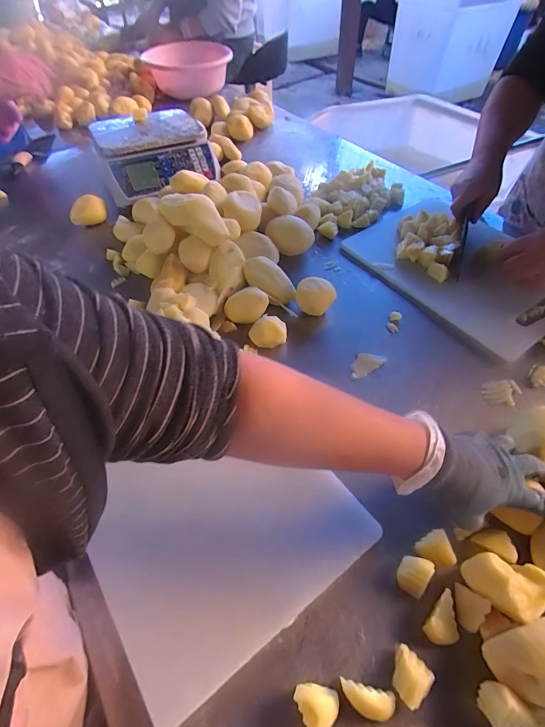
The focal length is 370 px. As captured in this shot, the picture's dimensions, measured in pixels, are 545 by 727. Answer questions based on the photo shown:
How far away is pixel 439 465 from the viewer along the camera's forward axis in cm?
30.6

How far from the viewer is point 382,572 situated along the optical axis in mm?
367

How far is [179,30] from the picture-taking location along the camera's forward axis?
5.439 ft

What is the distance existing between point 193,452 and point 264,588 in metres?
0.188

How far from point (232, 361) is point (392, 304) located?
0.408m

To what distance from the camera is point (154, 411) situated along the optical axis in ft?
0.695

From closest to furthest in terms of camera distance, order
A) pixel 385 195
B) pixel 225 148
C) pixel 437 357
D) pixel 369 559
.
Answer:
1. pixel 369 559
2. pixel 437 357
3. pixel 385 195
4. pixel 225 148

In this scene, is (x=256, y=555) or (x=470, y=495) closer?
(x=470, y=495)

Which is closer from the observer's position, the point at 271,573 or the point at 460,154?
the point at 271,573

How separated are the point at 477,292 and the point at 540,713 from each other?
19.66 inches

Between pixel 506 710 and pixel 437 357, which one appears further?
pixel 437 357

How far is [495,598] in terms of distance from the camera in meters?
0.319

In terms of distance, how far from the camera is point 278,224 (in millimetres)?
662

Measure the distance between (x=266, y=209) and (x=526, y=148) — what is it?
1.005m

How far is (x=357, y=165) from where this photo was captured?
862 mm

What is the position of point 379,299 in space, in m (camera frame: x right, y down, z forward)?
(0.175, -0.104, 0.607)

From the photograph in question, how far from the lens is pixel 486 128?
0.678 meters

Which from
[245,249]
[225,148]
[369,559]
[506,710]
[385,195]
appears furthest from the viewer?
[225,148]

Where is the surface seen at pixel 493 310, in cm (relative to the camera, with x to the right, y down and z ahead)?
(33.7, -8.1, 57.1)

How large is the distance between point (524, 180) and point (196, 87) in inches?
39.53

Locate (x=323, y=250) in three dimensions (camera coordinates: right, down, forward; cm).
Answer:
(9.7, -21.5, 71.1)

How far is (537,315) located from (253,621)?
56.3 cm

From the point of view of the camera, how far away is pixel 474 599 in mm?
334
